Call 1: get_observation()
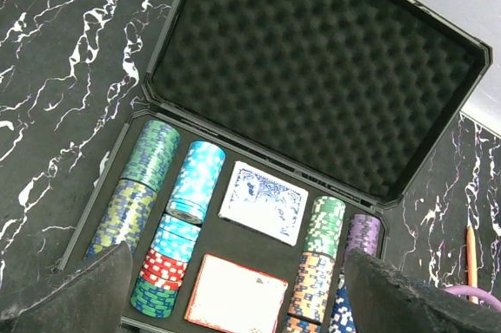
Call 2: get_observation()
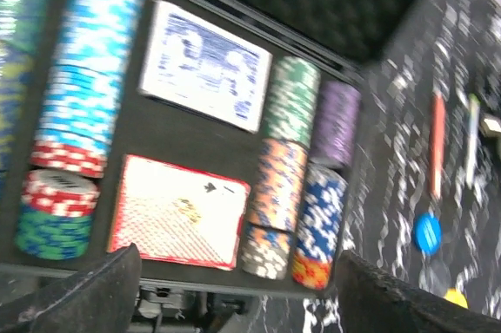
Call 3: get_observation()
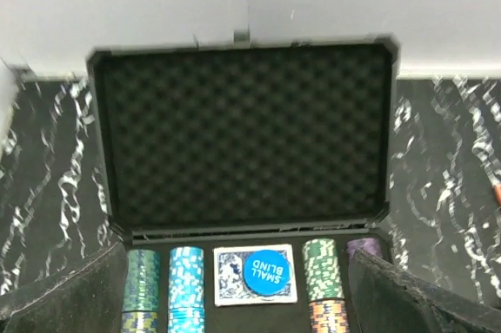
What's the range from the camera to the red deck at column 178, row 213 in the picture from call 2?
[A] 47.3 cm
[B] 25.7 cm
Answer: [B]
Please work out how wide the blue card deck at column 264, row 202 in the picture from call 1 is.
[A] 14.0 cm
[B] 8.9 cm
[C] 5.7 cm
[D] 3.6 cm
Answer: [B]
